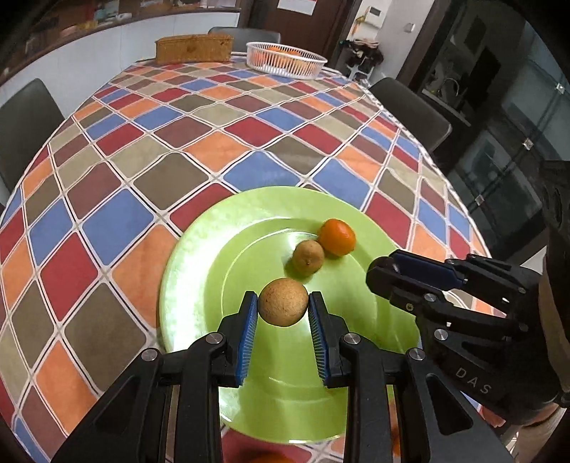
Work out how far the spot at x=420, y=150 is from the camera's viewpoint.
A) 0.201 m
B) 0.436 m
Answer:
B) 0.436 m
Work out how far the spot at x=260, y=109 is from the camera's viewpoint.
A) 0.477 m
B) 0.335 m
Answer:
B) 0.335 m
Work out how far the spot at x=271, y=67 is from the camera's viewpoint.
A) 1.017 m
B) 0.488 m
Answer:
B) 0.488 m
Work out how far the spot at x=397, y=214 is from the camera's viewpoint.
A) 0.085 m
B) 0.151 m
C) 0.474 m
D) 0.268 m
Answer:
D) 0.268 m
Work out how far the spot at x=180, y=296 is from the camera's viewpoint.
A) 0.064 m
B) 0.136 m
C) 0.093 m
Answer:
B) 0.136 m
Work out how far the spot at x=395, y=173 is from the camera's viewpoint.
A) 0.329 m
B) 0.163 m
C) 0.081 m
D) 0.661 m
Answer:
A) 0.329 m
Range to the spot at x=437, y=320?
A) 0.080 m
B) 0.143 m
Answer:
A) 0.080 m
